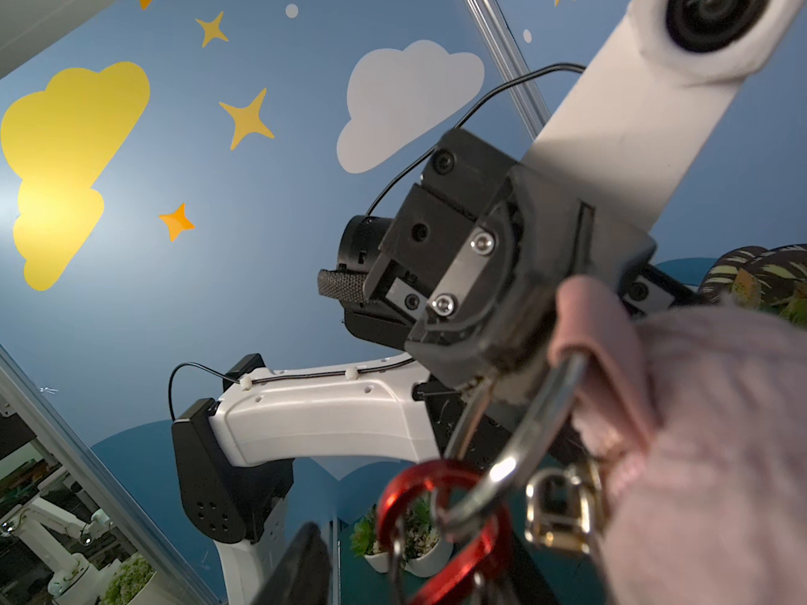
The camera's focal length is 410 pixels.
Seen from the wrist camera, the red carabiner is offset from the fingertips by 1.1 centimetres right.
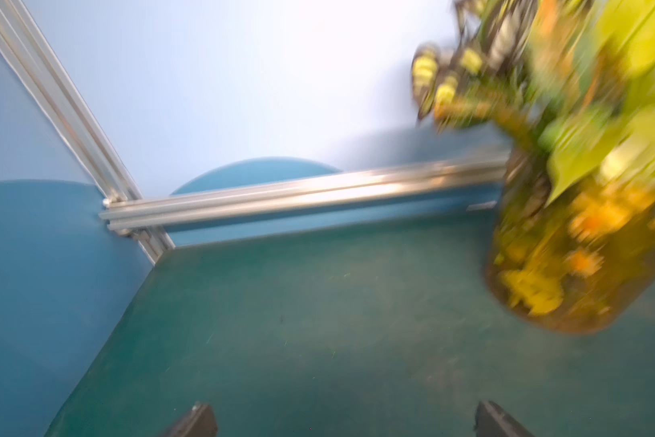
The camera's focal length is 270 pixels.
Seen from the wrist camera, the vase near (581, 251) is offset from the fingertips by 19.9 centimetres right.
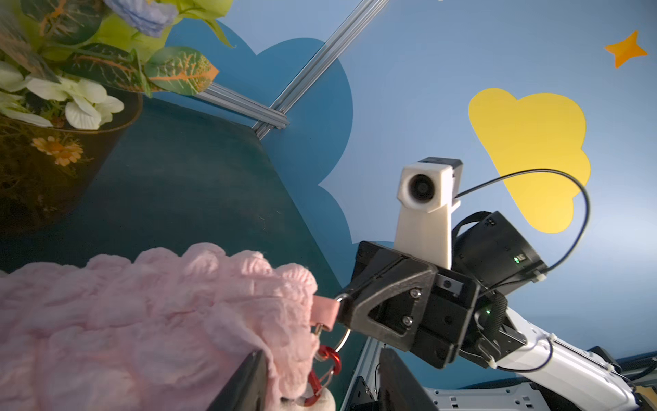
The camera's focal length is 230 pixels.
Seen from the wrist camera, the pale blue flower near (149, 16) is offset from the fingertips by 12.3 centimetres left.
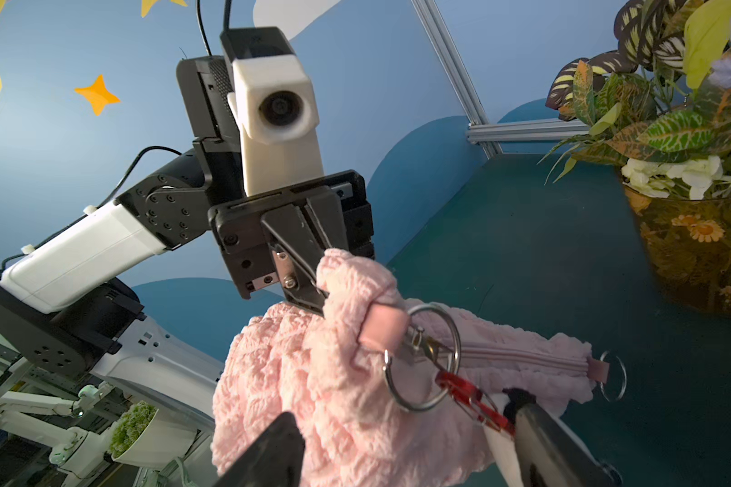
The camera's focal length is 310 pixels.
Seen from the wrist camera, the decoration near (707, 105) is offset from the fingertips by 22.1 centimetres right.
